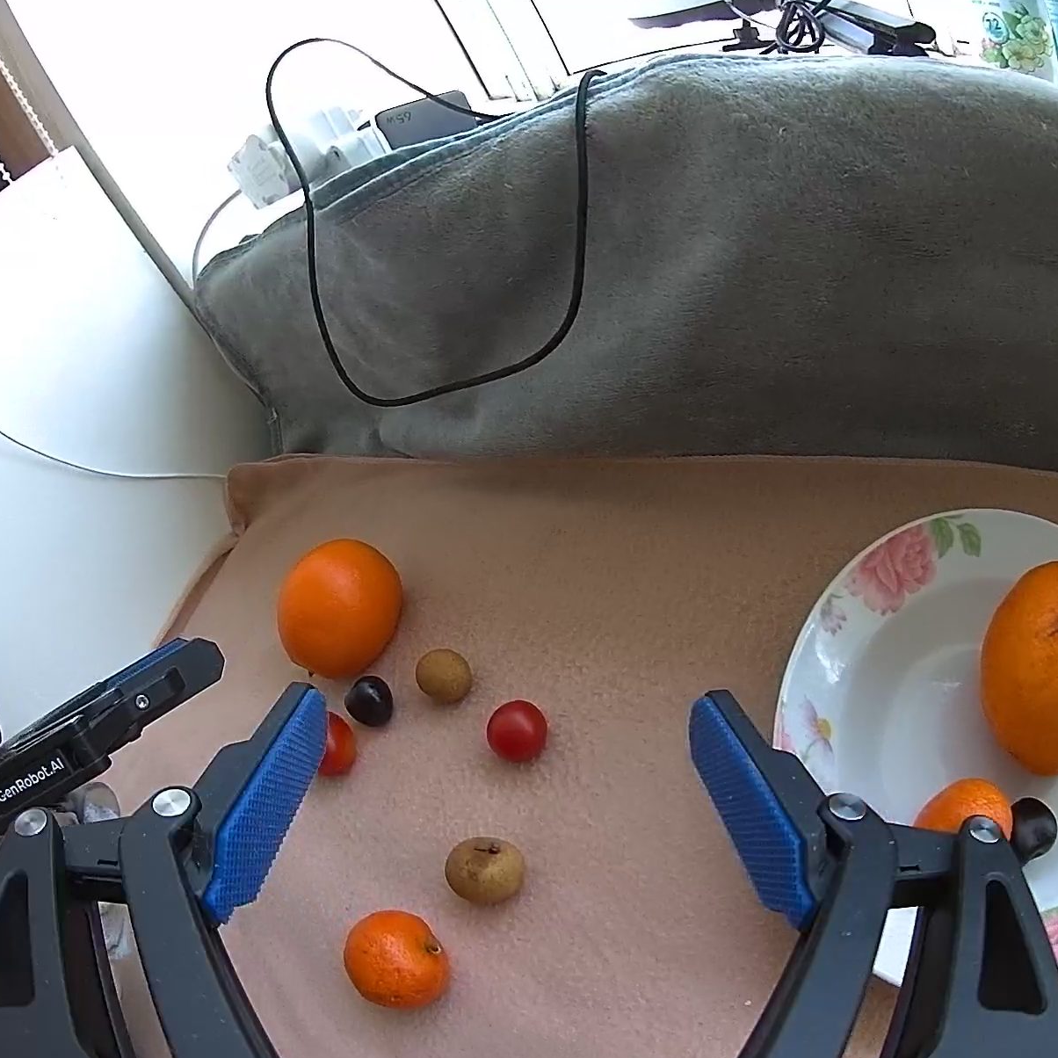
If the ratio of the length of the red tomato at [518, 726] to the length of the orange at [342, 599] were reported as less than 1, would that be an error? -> No.
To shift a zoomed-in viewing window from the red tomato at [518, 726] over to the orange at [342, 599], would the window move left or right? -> Left.
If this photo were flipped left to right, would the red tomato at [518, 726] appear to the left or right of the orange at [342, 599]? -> Left.
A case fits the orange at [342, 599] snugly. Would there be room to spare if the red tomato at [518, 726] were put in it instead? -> Yes.
